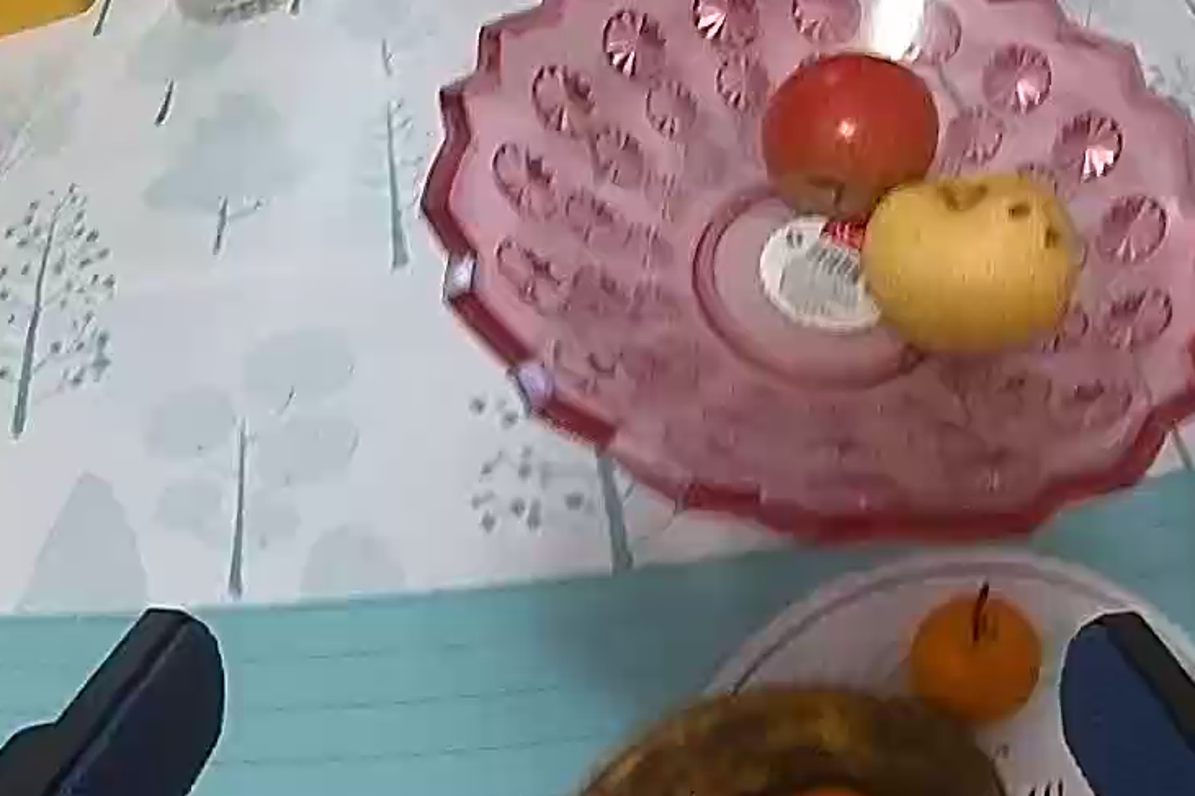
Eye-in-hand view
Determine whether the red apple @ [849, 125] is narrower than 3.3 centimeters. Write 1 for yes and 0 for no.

0

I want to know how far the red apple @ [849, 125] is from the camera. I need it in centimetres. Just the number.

34.5

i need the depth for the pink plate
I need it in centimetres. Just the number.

36.9

